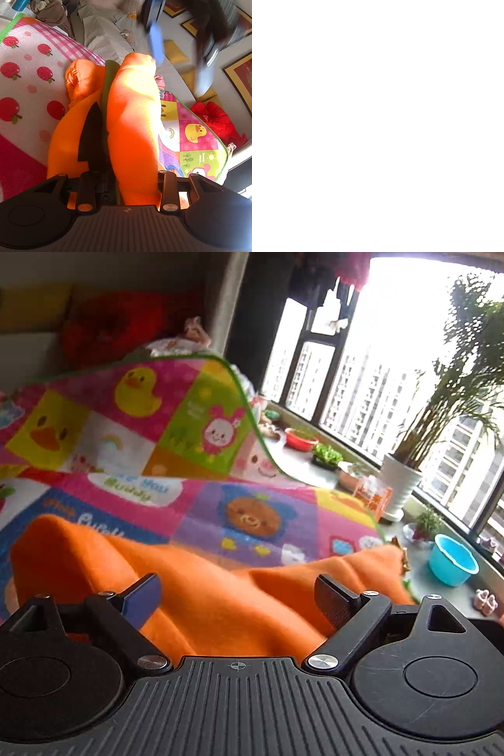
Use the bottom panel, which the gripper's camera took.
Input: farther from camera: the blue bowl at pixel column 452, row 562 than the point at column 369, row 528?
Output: Yes
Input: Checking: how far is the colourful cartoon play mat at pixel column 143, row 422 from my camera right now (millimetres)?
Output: About 586 mm
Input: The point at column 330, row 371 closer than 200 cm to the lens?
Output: No
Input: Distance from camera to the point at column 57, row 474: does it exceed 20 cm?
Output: Yes
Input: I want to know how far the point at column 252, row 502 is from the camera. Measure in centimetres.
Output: About 44.6 cm
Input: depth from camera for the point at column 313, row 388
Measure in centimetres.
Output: About 295.7 cm
